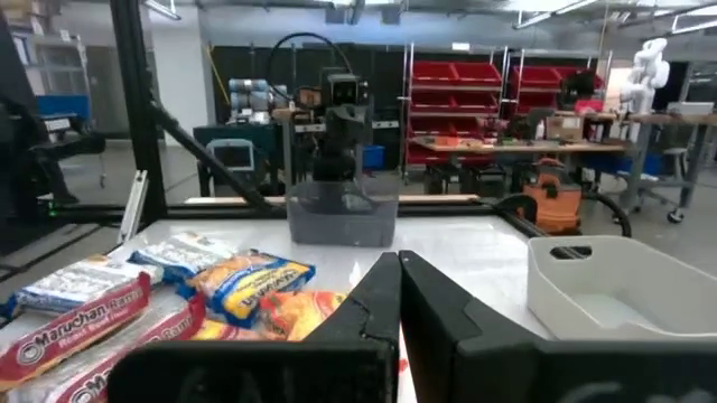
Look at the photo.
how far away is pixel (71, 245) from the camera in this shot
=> Along the camera's viewing axis, pixel (71, 245) is 2.56 meters out.
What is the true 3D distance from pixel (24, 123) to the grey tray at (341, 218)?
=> Measured in 3D, the distance from pixel (24, 123) to the grey tray at (341, 218) is 0.60 meters.
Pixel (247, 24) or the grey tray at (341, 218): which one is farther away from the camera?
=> Between pixel (247, 24) and the grey tray at (341, 218), the one lying at greater depth is pixel (247, 24).
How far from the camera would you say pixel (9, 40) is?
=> From where the picture was taken, pixel (9, 40) is about 2.51 meters away.
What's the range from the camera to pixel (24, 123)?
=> From the lens, pixel (24, 123) is about 0.65 meters away.
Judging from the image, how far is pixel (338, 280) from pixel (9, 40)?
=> The distance from pixel (338, 280) to pixel (9, 40) is 3.39 meters.
